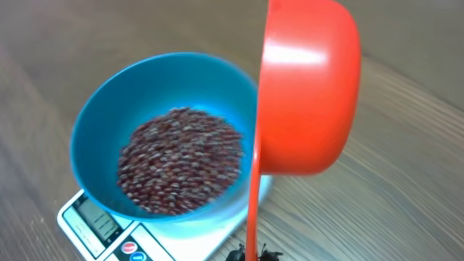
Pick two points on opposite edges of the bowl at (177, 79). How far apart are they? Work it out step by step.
Physical size: about 15.9 cm
Edges: (163, 54), (163, 220)
Size in the image = 220 - 54 = 166 px
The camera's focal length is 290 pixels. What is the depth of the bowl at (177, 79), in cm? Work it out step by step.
Depth = focal length * physical size / size in the image = 290 * 15.9 / 166 = 27.8 cm
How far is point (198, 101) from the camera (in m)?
0.32
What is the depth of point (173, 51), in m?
0.43
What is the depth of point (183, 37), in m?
0.45
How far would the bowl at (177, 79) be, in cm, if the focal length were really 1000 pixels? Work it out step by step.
Depth = focal length * physical size / size in the image = 1000 * 15.9 / 166 = 95.8 cm
